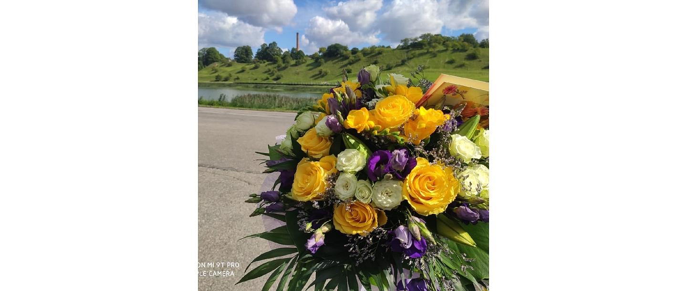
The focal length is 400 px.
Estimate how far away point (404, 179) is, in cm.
54.0
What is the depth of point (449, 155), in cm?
54.9
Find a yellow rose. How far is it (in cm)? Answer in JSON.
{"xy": [430, 187], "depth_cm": 53.7}
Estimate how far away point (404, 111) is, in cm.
55.0
